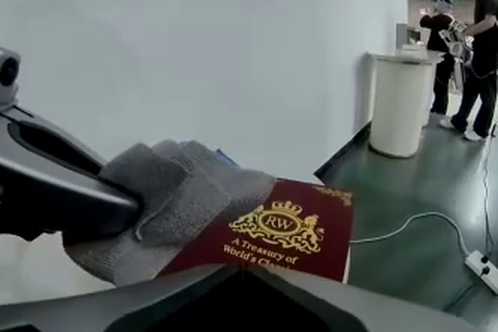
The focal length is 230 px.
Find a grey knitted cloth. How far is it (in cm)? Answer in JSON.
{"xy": [186, 186], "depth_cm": 14.0}
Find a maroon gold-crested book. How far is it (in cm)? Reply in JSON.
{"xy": [302, 226], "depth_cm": 22.6}
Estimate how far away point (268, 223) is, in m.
0.235
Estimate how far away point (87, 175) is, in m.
0.116
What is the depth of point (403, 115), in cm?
140.2
